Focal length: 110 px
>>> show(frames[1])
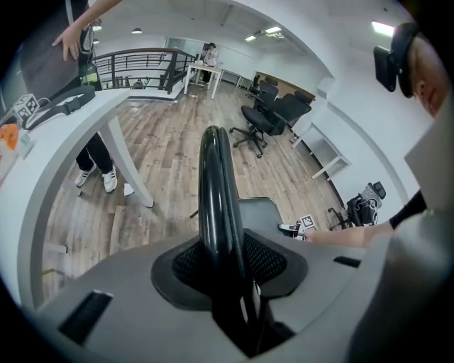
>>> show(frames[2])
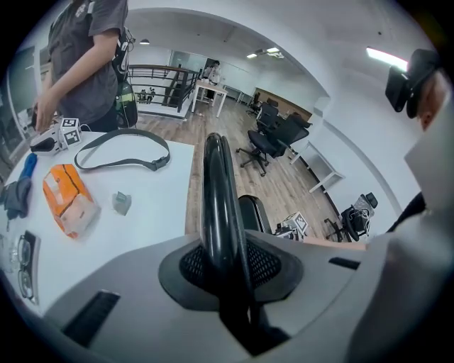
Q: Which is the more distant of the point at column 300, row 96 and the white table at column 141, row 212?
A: point at column 300, row 96
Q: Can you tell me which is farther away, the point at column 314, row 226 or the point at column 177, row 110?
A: point at column 177, row 110
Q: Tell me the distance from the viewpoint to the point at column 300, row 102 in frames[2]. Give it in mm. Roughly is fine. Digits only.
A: 2877
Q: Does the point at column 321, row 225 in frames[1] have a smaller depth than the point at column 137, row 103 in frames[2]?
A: yes
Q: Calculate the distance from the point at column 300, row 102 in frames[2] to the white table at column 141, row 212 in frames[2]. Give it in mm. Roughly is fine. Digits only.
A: 4797
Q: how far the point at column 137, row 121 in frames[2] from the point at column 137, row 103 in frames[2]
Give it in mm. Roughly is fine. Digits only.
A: 958
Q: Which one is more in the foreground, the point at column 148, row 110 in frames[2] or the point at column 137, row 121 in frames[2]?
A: point at column 137, row 121 in frames[2]
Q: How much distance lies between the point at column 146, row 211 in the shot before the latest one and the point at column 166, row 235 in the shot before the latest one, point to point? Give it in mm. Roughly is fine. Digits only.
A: 236
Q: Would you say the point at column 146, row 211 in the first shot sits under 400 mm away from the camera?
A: no
